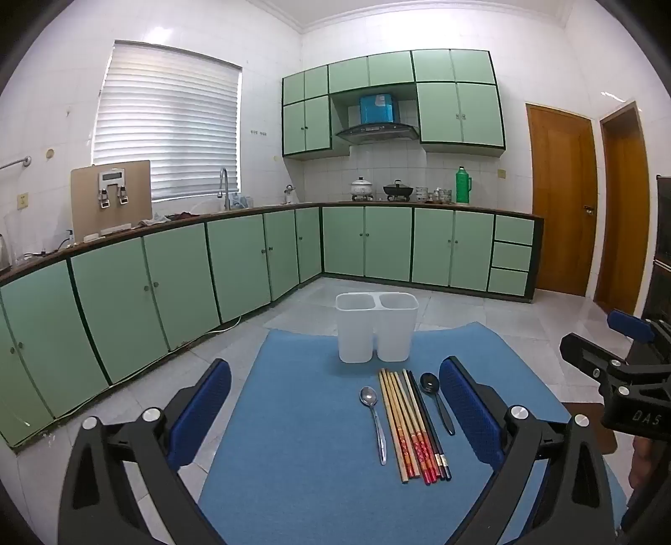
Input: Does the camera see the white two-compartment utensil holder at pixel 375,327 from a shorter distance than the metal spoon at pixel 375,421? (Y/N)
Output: N
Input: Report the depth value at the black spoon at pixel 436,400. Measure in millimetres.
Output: 372 mm
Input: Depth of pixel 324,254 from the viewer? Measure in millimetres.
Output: 2679 mm
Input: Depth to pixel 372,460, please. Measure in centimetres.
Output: 28 cm
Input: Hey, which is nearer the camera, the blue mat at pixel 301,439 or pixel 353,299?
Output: the blue mat at pixel 301,439
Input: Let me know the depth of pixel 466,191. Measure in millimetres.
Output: 1866 mm
